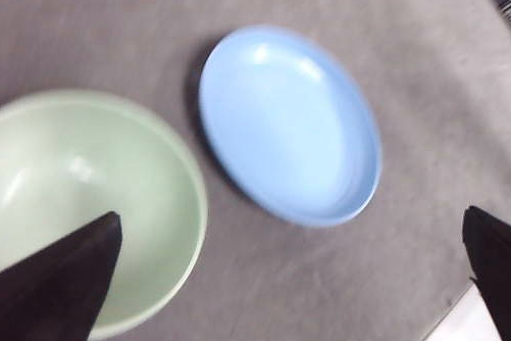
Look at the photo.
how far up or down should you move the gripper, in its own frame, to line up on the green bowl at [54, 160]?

down by 0.062 metres

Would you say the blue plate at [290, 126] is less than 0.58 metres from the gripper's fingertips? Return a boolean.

true

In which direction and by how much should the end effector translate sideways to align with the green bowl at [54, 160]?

left by 0.153 metres

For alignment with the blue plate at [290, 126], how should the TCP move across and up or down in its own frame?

left by 0.005 metres, down by 0.099 metres

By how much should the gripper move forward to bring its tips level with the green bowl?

0.160 metres

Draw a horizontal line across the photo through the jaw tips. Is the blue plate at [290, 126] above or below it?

above

